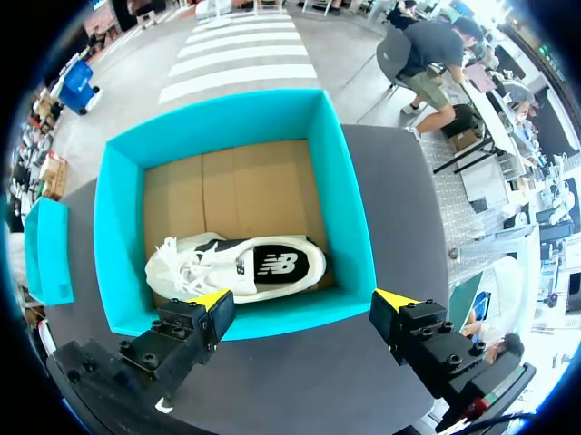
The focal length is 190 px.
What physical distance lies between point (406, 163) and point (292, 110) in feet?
0.999

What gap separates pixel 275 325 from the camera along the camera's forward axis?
0.603ft

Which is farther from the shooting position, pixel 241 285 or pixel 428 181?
pixel 428 181

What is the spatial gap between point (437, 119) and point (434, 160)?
0.475 m

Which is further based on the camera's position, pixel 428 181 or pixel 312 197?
pixel 428 181

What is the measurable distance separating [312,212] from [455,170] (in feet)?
6.294

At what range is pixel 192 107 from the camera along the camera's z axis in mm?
198

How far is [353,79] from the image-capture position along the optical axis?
57.10 inches

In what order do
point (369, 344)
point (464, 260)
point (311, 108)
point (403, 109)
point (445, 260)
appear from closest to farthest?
point (311, 108)
point (369, 344)
point (445, 260)
point (464, 260)
point (403, 109)

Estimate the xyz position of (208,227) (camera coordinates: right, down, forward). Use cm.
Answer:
(-16.7, 0.7, 30.7)

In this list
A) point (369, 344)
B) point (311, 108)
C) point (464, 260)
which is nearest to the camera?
point (311, 108)

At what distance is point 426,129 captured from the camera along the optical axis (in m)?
1.163

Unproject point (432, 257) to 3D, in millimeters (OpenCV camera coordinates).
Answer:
(310, 84, 379)

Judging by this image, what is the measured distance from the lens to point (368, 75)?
1.496m

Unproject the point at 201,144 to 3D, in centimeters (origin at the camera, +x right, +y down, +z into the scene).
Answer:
(-18.5, -14.2, 29.0)

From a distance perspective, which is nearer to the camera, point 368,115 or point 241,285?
point 241,285

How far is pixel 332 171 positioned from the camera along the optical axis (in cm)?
26.0

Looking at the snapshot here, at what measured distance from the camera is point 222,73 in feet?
4.056

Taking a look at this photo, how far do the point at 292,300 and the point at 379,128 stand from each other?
17.02 inches

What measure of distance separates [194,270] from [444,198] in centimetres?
180.8

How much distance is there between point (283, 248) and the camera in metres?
0.276

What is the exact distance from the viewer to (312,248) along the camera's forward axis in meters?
0.215
